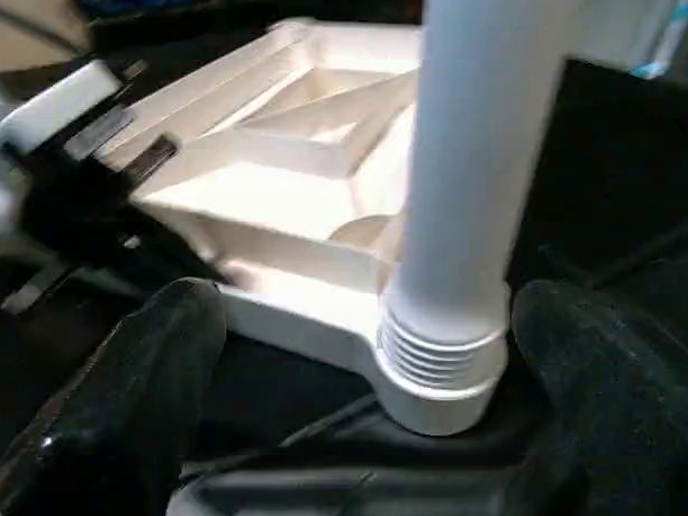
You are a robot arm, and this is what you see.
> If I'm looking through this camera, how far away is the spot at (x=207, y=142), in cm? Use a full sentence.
The estimated depth of the spot at (x=207, y=142) from the camera is 38.2 cm.
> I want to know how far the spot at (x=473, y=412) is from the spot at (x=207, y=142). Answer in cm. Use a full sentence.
The spot at (x=473, y=412) and the spot at (x=207, y=142) sit about 30.5 cm from each other.
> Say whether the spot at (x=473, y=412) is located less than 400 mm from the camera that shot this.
yes
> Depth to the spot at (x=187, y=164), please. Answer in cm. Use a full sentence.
Relative to the camera, the spot at (x=187, y=164) sits at a depth of 37.1 cm.
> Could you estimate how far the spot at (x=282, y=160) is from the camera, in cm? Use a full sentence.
From where the picture was taken, the spot at (x=282, y=160) is about 38.2 cm away.
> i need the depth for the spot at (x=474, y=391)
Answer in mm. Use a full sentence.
In camera coordinates, the spot at (x=474, y=391) has a depth of 189 mm.
